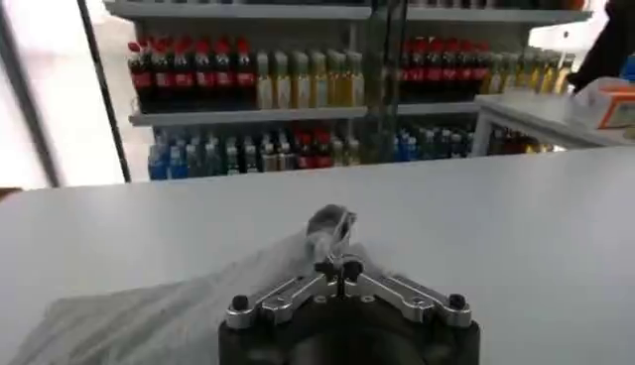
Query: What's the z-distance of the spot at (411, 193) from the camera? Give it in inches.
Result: 19.3 in.
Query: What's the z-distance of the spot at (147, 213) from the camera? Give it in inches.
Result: 17.0 in.
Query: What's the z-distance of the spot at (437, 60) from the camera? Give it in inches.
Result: 52.2 in.
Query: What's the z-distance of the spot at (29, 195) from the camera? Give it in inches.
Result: 18.6 in.
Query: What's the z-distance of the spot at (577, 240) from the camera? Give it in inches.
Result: 15.3 in.
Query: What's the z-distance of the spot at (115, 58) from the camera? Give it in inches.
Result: 51.3 in.
